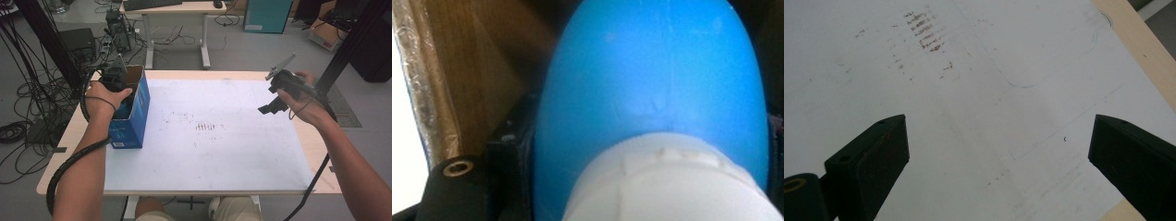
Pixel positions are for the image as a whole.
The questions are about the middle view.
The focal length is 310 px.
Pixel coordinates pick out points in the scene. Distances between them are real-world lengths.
Straight-line distance, the spot at pixel <707, 96> to the spot at pixel <704, 53>: 10 millimeters.
Straight-line distance, the spot at pixel <718, 53> to the spot at pixel <457, 51>: 65 millimeters.
Straight-line distance, the spot at pixel <399, 152> to the spot at pixel <403, 206>: 51 millimeters.
The z-distance from the camera to the spot at pixel <399, 152> is 276 millimeters.
The z-distance from the camera to the spot at pixel <403, 206> is 289 millimeters.
The range from the camera to the spot at pixel <779, 136> is 71 millimeters.
Measured from the camera, the spot at pixel <707, 96> is 66 millimeters away.
